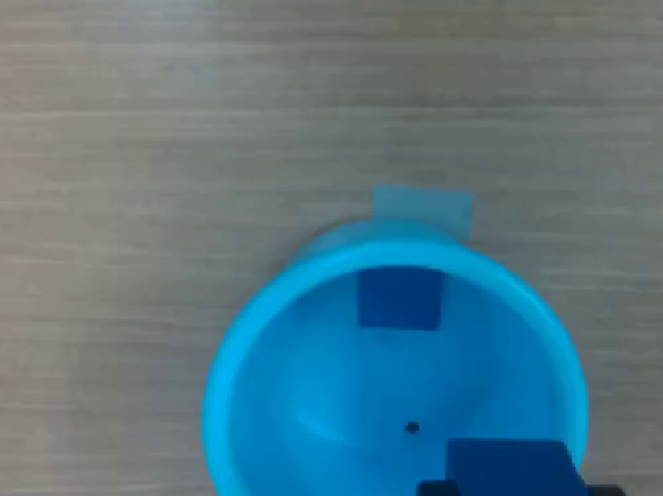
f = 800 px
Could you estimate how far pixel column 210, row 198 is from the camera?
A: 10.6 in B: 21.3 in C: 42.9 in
A
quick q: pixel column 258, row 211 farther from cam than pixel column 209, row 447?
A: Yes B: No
A
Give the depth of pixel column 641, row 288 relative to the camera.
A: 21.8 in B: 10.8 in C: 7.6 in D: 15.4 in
B
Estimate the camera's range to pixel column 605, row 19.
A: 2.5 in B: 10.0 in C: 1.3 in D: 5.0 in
B
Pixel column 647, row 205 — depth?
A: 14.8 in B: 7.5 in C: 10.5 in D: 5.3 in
C
